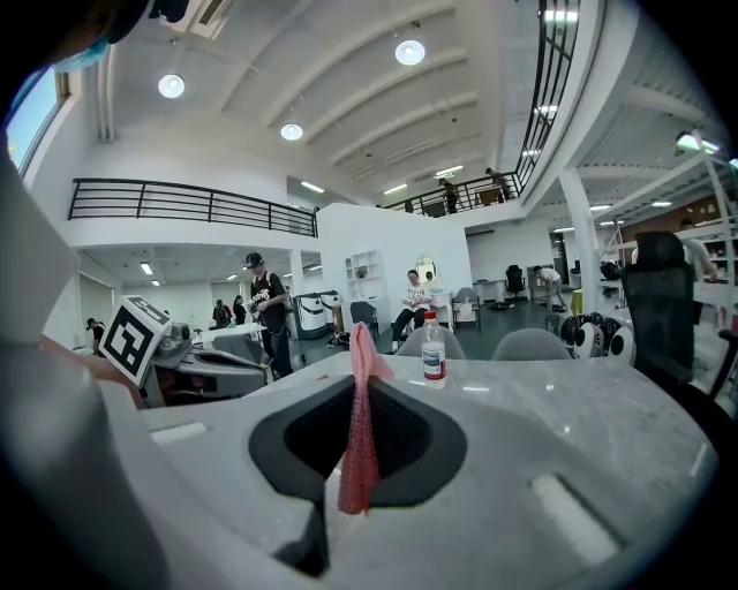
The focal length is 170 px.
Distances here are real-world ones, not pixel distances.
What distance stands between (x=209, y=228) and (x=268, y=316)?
8.737ft

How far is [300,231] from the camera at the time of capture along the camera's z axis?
514.3 cm

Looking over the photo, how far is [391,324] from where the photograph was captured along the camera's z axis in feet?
13.13

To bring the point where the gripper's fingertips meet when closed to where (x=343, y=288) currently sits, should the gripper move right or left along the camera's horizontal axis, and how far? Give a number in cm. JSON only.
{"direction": "left", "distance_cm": 55.1}

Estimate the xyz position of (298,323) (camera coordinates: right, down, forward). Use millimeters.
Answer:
(-1536, 774, 3876)

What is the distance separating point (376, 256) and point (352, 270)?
74.3cm

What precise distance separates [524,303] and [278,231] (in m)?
6.83

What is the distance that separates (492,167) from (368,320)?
719.4 centimetres

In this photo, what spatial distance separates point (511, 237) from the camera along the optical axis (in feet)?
13.31

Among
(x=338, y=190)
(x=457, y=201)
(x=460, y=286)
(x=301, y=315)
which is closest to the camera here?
(x=460, y=286)

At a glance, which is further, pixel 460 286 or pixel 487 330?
pixel 460 286

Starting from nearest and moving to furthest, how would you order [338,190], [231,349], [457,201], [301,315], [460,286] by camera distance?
[231,349] < [460,286] < [301,315] < [457,201] < [338,190]

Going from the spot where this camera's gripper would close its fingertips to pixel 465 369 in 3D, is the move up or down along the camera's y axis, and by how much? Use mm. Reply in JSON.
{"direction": "down", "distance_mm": 211}

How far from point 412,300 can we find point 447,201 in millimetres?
3578

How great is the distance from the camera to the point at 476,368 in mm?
490

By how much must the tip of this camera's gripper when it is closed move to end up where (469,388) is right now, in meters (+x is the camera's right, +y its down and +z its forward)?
(0.298, 0.220, 0.293)

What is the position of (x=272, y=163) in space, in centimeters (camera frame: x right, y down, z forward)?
(-266.9, -371.5, 408.5)

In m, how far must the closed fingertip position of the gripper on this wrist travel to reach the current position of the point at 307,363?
2.77

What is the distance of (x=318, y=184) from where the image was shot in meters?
5.43

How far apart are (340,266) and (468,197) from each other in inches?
160.72

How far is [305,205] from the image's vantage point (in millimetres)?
6264

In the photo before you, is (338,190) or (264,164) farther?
(338,190)

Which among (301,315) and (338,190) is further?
(338,190)

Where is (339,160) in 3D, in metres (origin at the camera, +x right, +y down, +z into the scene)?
(-0.915, -4.829, 5.607)

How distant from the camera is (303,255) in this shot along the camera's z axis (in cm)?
524.9

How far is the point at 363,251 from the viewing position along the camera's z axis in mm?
4151

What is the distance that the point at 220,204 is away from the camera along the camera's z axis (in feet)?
9.99
